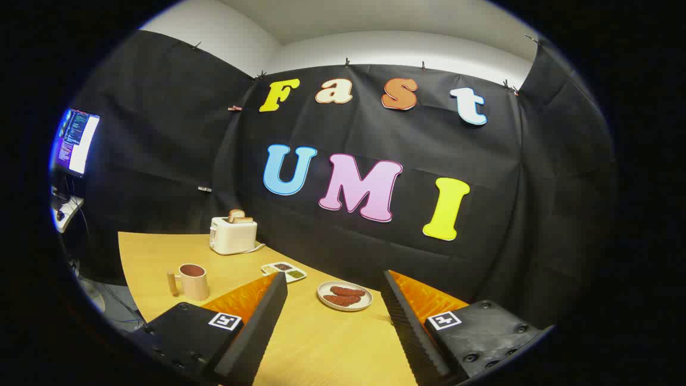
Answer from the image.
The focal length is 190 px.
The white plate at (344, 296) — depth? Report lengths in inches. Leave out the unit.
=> 23.6
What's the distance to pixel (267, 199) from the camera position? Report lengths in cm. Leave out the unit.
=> 104.7
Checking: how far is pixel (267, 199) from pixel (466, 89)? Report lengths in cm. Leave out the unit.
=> 133.2
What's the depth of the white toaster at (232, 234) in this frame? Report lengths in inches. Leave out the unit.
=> 28.5
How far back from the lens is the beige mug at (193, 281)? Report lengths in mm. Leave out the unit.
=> 315
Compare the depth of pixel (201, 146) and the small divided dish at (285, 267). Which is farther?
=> pixel (201, 146)
